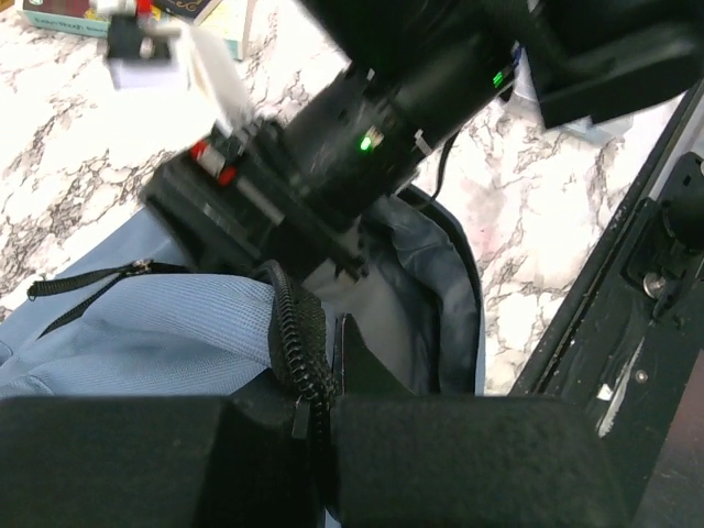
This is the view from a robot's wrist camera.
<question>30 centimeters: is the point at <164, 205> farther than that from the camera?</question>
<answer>Nope.</answer>
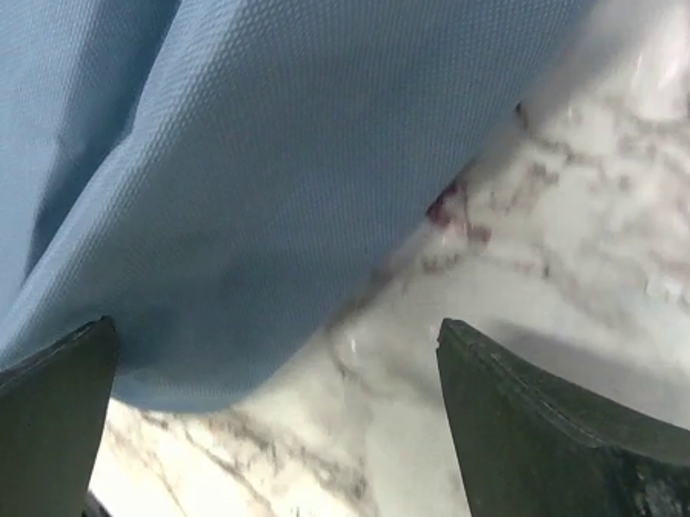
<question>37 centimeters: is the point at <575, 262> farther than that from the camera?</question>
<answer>Nope.</answer>
